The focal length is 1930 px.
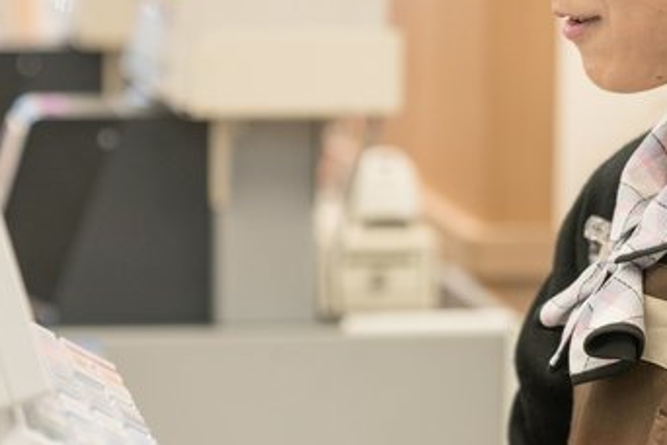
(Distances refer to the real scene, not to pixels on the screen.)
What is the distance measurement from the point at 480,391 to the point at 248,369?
392mm

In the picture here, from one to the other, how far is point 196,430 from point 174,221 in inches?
14.6

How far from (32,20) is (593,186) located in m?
7.90

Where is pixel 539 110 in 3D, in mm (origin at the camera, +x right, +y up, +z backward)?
(433, 237, -4087)

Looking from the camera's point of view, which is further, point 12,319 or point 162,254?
point 162,254

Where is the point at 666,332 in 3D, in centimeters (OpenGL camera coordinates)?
(23, -8, -137)

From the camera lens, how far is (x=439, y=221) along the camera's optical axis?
14.4ft

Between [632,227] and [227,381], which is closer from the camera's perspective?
[632,227]

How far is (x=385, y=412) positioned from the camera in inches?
128

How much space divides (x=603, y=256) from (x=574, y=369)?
0.39 feet

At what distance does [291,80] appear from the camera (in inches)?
125

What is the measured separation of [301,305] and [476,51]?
1020 mm

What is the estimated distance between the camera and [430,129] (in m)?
4.64

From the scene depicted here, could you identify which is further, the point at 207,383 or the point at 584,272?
the point at 207,383

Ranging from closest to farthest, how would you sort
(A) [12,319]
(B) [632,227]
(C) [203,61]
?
(A) [12,319] → (B) [632,227] → (C) [203,61]

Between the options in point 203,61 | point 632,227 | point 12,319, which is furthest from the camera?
point 203,61

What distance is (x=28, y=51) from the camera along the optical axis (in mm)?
4618

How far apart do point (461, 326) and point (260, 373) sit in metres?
0.35

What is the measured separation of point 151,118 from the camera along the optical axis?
10.7 feet

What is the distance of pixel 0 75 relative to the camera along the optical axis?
457 cm

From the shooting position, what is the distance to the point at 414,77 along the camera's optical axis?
4.88m

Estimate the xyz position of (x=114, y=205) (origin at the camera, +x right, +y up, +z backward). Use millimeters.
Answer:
(-375, 28, -3284)

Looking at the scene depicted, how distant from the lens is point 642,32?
1.38 meters
